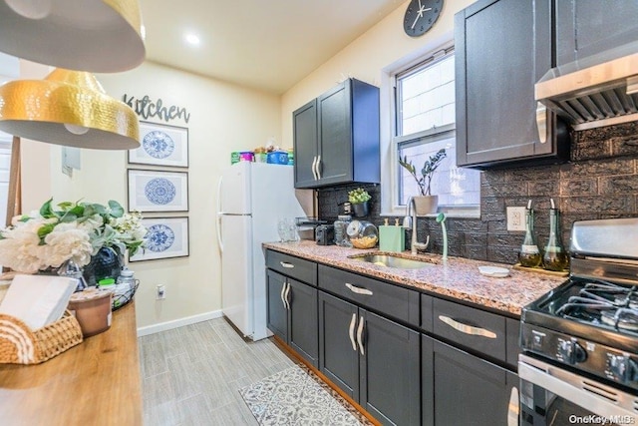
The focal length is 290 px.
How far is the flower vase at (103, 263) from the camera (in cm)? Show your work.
Edges: (83, 268), (122, 268)
Physical size ≈ 17.6 cm
Size in the image = 122 − 83 = 39 px
Depth = focal length × physical size ÷ size in the image = 290 × 17.6 ÷ 39 = 130.9 cm
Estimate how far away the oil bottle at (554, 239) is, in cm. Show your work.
Edges: (552, 198), (552, 271)
Physical size ≈ 33.9 cm
Size in the image = 271 − 198 = 73 px
Depth = focal length × physical size ÷ size in the image = 290 × 33.9 ÷ 73 = 134.7 cm
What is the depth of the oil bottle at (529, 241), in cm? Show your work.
Edges: (529, 199), (529, 267)
Physical size ≈ 33.5 cm
Size in the image = 267 − 199 = 68 px
Depth = focal length × physical size ÷ size in the image = 290 × 33.5 ÷ 68 = 142.9 cm
